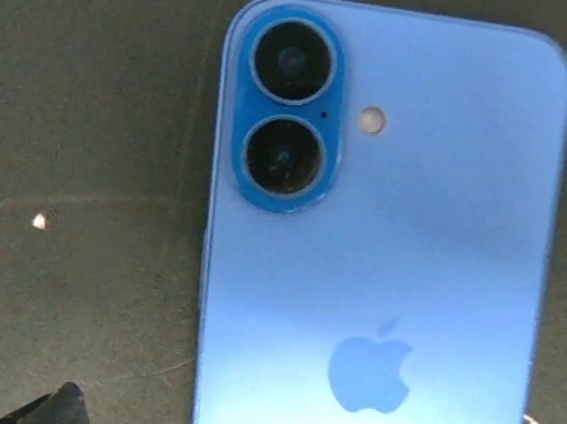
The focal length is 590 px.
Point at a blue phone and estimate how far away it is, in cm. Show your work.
Position in the image: (379, 311)
Endpoints: (201, 282), (540, 315)
Size in the image = sqrt((540 - 201)^2 + (315 - 282)^2) = 341 px
Physical size ≈ 7.1 cm
Depth = focal length * physical size / size in the image = 590 * 7.1 / 341 = 12.3 cm
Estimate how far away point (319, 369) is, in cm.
12.2
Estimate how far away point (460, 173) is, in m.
0.12
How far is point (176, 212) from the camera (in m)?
0.12
